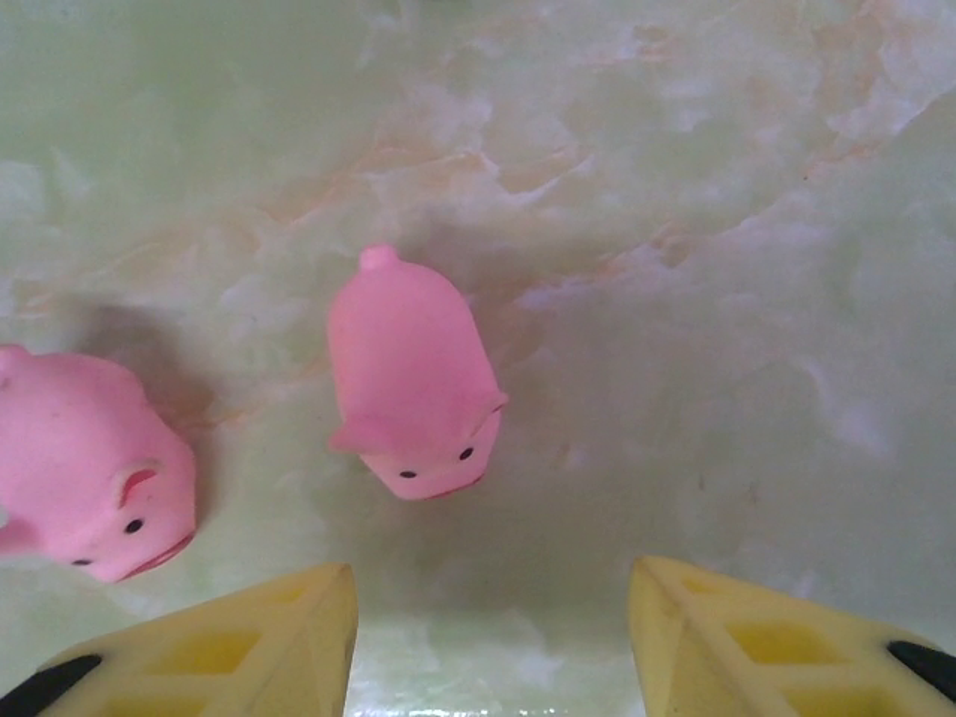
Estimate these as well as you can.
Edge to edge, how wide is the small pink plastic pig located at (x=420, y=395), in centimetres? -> The real-world width of the small pink plastic pig located at (x=420, y=395) is close to 3.0 centimetres.
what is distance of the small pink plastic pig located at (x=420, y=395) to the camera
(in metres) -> Looking through the camera, the small pink plastic pig located at (x=420, y=395) is about 0.104 metres away.
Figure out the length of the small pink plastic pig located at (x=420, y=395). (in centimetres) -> The longest measurement of the small pink plastic pig located at (x=420, y=395) is around 4.4 centimetres.
